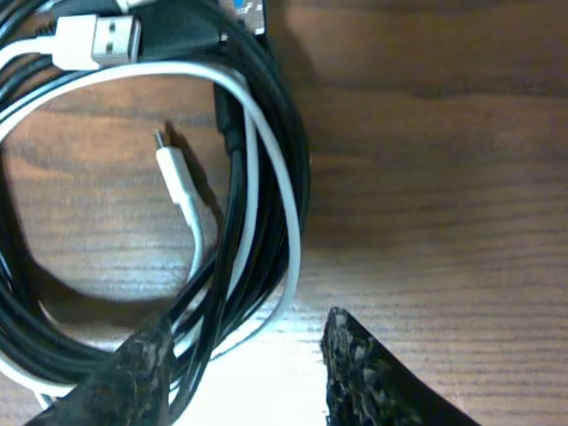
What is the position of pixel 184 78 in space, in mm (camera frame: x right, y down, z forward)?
(-33, -45, 125)

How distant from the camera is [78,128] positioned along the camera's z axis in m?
0.126

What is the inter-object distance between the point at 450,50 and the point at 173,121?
0.090 m

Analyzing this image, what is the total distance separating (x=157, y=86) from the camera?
125 mm

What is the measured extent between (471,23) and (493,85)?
0.020 metres

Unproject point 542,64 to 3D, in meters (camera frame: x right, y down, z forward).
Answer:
(0.078, -0.045, 0.126)

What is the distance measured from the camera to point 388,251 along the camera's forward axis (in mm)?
131

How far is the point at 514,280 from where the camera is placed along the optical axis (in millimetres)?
132

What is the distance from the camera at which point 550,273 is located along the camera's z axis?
0.132 m

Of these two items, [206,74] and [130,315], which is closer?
[206,74]

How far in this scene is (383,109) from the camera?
12.7 centimetres

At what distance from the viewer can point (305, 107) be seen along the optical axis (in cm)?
12.7

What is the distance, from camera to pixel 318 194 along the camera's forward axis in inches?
5.08

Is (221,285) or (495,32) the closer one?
(221,285)

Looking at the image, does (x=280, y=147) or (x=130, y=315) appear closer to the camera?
(x=280, y=147)

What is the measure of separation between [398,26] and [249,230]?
0.079 meters

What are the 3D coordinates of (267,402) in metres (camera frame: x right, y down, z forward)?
(-0.006, 0.066, 0.135)

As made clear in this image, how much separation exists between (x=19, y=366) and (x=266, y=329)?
77 mm

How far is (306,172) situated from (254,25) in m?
0.043

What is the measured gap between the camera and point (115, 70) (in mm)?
114

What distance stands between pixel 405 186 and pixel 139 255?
0.301 ft
